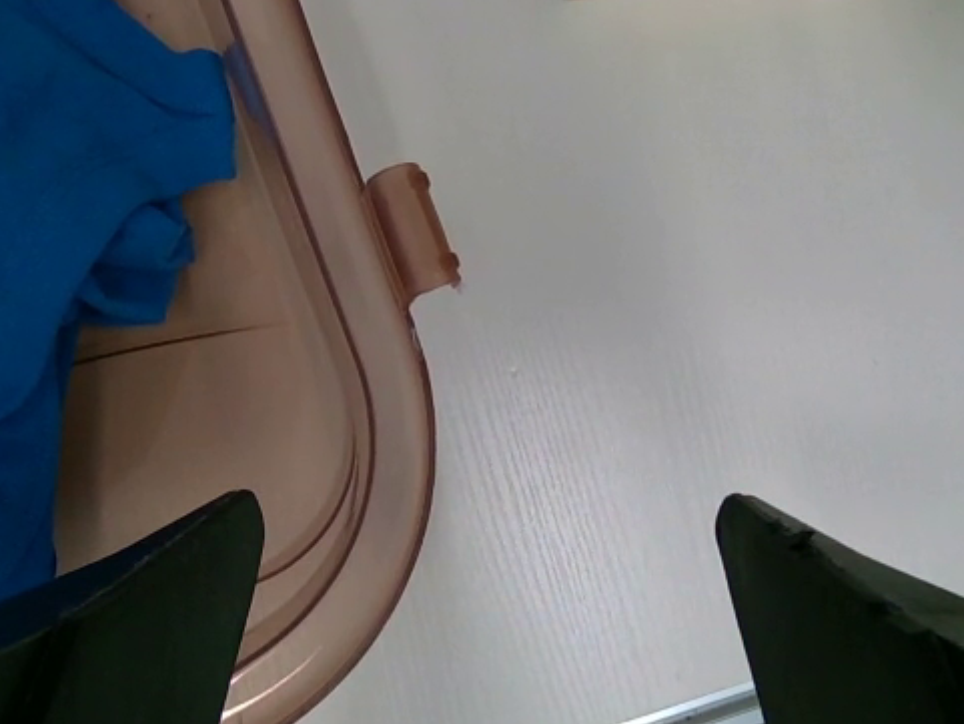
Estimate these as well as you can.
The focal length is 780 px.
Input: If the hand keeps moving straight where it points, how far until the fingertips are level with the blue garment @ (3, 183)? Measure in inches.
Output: 5.2 in.
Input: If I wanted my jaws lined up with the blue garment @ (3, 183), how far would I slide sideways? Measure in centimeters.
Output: Left by 16.0 cm.
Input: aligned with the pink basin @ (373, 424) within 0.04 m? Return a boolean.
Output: False
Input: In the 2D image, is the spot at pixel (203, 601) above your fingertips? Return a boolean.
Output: False.
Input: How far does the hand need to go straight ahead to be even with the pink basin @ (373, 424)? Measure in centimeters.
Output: 7.0 cm.
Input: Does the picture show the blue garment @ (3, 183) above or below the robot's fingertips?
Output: Above.
